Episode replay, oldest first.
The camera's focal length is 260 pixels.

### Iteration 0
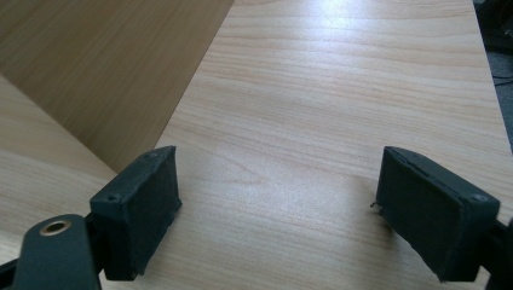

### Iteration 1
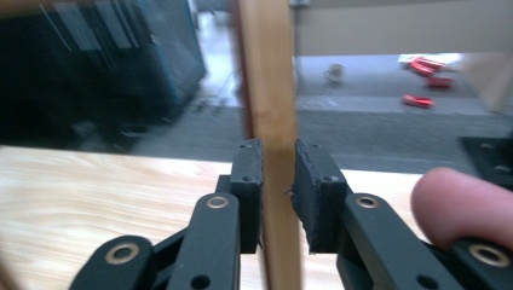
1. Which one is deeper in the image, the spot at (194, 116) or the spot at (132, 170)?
the spot at (194, 116)
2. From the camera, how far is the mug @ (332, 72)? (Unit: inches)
73 inches
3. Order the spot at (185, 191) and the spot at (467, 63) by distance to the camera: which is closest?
the spot at (185, 191)
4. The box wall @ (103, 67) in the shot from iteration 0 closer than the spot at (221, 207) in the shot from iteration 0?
yes
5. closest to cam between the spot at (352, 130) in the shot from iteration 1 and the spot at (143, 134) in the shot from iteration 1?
the spot at (352, 130) in the shot from iteration 1
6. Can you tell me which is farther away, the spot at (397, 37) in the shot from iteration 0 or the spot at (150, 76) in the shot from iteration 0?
the spot at (397, 37) in the shot from iteration 0
